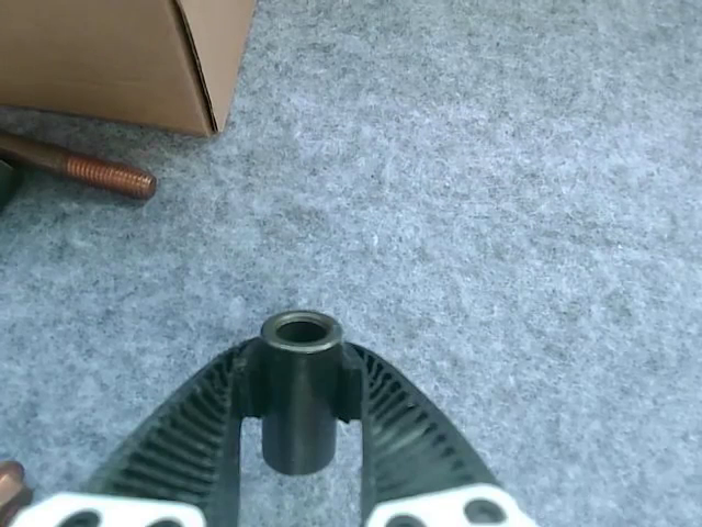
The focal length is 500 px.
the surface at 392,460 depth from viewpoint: 85 millimeters
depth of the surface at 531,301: 160 millimeters
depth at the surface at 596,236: 169 millimeters
